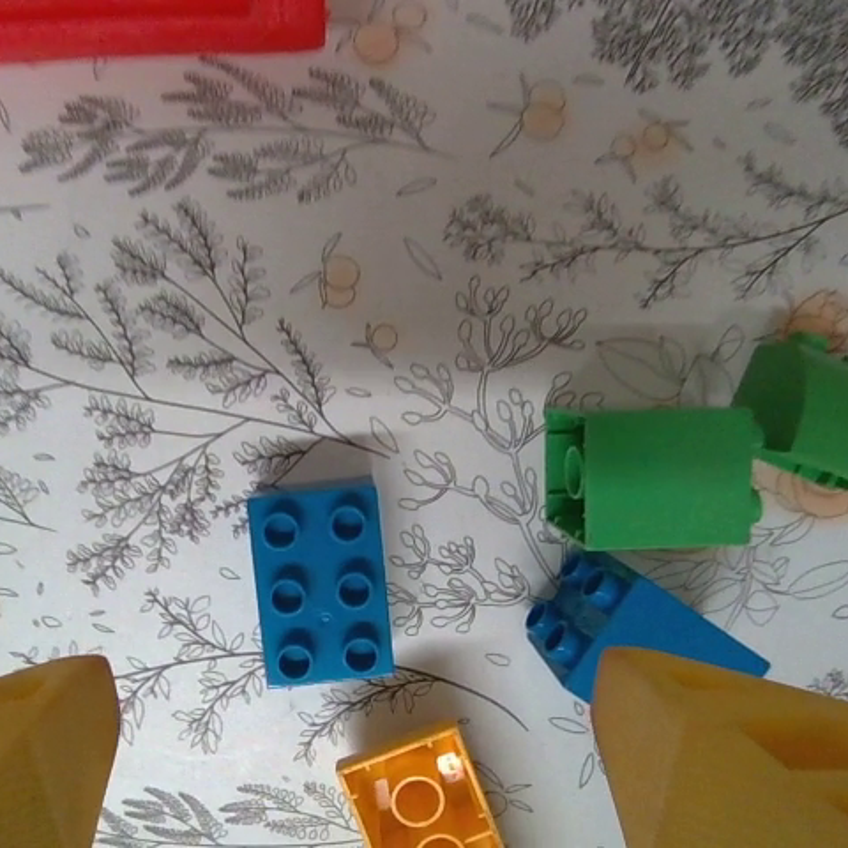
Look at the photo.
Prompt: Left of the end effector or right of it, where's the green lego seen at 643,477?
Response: Right for the green lego seen at 643,477.

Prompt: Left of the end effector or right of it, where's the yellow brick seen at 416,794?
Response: Right for the yellow brick seen at 416,794.

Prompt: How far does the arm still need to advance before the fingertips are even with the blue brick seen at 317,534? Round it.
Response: Approximately 7 cm.

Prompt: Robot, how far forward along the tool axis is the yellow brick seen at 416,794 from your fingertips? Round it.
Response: The yellow brick seen at 416,794: 5 cm.

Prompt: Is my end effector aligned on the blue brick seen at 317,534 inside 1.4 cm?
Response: No.

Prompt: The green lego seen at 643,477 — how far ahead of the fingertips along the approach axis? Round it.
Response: 6 cm.

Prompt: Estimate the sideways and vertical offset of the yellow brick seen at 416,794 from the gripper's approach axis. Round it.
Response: You'd move 2 cm right and 8 cm down.

